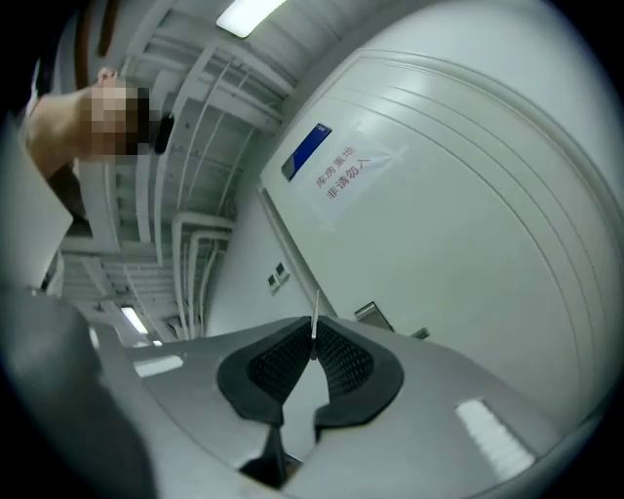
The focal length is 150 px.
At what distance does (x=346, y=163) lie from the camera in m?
0.44

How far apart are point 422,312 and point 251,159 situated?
1.46m

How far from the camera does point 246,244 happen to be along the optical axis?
3.283 ft

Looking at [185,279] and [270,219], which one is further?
[185,279]

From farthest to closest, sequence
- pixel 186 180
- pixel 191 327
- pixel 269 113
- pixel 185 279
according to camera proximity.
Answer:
pixel 191 327
pixel 185 279
pixel 186 180
pixel 269 113

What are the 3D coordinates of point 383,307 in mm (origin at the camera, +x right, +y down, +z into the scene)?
(178, 155, 342)

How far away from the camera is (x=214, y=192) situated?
1.14 meters

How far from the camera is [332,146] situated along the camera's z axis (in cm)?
47.4

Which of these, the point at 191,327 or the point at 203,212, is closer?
the point at 203,212

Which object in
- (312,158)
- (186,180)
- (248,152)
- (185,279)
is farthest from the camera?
(185,279)

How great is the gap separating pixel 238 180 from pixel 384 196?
1.33 metres

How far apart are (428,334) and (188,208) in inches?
66.57

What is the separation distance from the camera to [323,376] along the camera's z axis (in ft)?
1.65

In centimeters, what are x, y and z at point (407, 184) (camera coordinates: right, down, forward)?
(23.7, -16.0, 32.5)

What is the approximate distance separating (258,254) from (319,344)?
84.2 centimetres

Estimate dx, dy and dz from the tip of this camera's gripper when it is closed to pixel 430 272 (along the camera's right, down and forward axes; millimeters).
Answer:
(272, 5, 177)

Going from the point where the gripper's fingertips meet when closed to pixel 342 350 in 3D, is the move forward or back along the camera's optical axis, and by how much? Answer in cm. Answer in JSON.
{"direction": "back", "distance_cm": 3.2}

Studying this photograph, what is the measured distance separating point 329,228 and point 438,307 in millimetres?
364

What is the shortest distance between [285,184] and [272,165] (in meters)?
0.20

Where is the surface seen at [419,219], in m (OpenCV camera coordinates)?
(0.252, -0.065, 0.305)

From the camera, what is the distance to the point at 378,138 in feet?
1.22

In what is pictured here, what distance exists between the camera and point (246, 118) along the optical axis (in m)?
0.67

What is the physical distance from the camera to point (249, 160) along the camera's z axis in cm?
113.1

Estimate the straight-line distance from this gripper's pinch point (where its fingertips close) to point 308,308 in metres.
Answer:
0.52

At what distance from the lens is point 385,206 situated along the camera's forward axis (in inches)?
14.07

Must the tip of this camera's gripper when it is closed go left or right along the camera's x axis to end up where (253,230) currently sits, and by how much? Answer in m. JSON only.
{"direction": "left", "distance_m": 0.391}

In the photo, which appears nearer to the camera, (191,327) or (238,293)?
(238,293)
